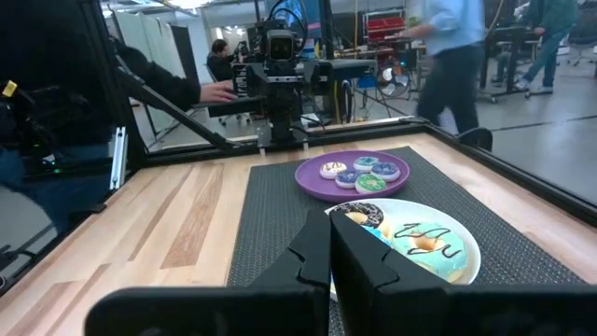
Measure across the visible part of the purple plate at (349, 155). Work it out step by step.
Physical span ≈ 19.3 cm
Opposite edges: (298, 182), (408, 168)
Span in pixels = √((408 − 298)² + (182 − 168)²) = 111 px
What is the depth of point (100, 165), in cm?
74.7
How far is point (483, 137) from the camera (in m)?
0.616
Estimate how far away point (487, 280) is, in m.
0.304
